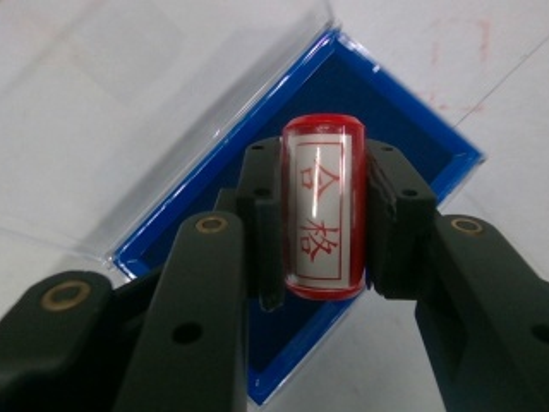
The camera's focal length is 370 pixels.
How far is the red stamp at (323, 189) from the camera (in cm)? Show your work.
Physical size ≈ 4.8 cm
Opposite edges: (323, 114), (323, 299)
Apparent size = 299 - 114 = 185 px
Depth = focal length · physical size / apparent size = 370 · 4.8 / 185 = 9.6 cm
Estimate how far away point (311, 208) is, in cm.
9.6
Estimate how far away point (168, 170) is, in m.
0.17
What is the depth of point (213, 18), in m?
0.17
